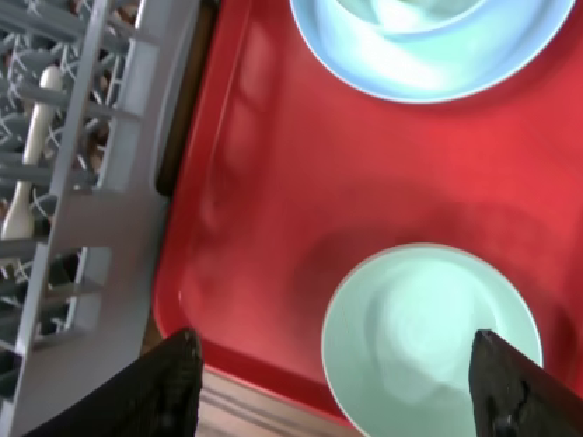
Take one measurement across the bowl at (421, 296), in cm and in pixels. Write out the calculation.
Physical span ≈ 12.4 cm
Edge pixels: (323, 340), (540, 340)
Span in the image = 540 − 323 = 217 px
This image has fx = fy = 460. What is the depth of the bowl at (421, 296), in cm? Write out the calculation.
Distance = focal length × physical span ÷ span in the image = 460 × 12.4 ÷ 217 = 26.3 cm
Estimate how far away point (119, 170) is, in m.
0.293
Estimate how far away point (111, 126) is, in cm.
28.6
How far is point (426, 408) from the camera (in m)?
0.282
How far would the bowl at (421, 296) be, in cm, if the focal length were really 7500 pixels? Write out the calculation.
Distance = focal length × physical span ÷ span in the image = 7500 × 12.4 ÷ 217 = 428.6 cm
